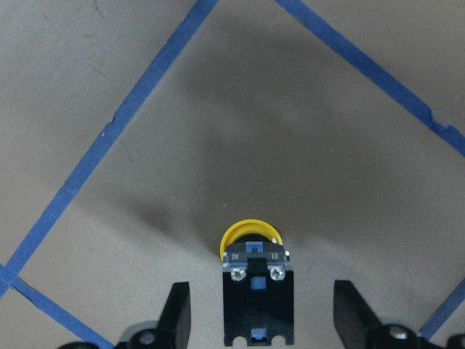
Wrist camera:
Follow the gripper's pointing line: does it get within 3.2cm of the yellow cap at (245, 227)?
Yep

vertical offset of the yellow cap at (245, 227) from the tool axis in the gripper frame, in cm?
Up: 2.0cm

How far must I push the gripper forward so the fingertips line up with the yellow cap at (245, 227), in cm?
Approximately 5.1cm

